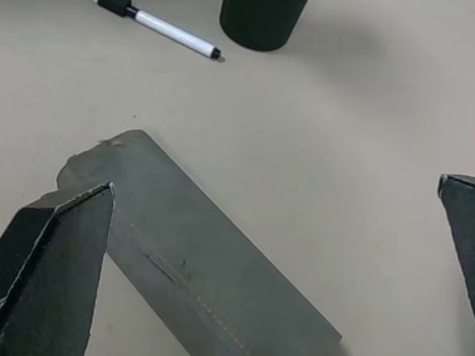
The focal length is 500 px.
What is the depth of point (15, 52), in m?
0.320
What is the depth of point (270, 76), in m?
0.364
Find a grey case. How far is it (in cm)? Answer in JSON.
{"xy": [244, 322], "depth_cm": 21.1}
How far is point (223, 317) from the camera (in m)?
0.209
